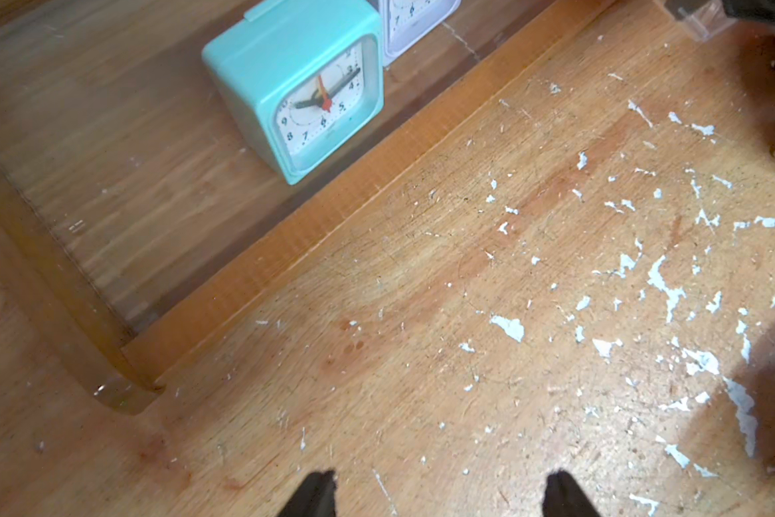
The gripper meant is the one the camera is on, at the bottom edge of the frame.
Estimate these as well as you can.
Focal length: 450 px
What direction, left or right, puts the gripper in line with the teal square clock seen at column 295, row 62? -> left
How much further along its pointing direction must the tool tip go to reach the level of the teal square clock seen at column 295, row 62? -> 4.1 inches
